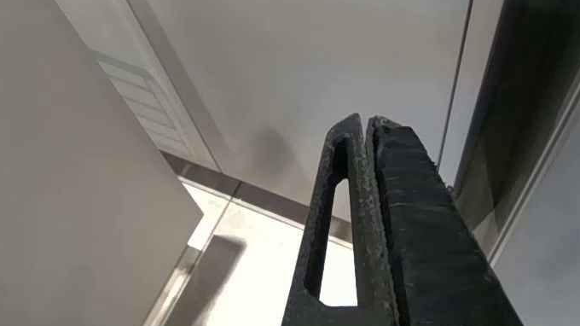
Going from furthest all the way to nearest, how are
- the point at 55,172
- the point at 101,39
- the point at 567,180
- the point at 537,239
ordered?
the point at 101,39
the point at 55,172
the point at 537,239
the point at 567,180

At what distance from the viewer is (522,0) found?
13.73 inches

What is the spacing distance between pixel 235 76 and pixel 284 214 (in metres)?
0.34

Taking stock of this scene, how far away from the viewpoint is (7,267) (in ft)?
1.58

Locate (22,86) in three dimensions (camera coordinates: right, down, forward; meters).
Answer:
(-0.207, -0.059, 0.436)

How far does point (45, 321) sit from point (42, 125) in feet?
0.68

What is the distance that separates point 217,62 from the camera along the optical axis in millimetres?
555

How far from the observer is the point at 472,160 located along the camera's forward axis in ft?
1.76

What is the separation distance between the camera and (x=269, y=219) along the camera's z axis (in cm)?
85.1

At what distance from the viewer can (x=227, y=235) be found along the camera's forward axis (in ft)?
2.81

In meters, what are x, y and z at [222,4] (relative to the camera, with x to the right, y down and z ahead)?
(-0.058, -0.135, 0.470)

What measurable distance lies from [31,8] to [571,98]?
37.6 centimetres

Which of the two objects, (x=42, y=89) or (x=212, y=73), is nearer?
(x=42, y=89)

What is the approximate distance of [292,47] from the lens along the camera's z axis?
0.48 meters

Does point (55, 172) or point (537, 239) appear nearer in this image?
point (537, 239)

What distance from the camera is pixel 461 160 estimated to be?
20.75 inches

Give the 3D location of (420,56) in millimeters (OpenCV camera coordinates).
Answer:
(99, -82, 417)

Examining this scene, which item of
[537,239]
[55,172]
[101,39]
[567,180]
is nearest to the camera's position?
[567,180]

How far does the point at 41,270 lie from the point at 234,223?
0.36 metres

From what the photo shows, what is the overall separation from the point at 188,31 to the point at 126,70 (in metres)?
0.17

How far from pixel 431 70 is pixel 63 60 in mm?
300

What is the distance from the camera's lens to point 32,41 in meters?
0.43

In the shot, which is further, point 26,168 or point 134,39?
point 134,39
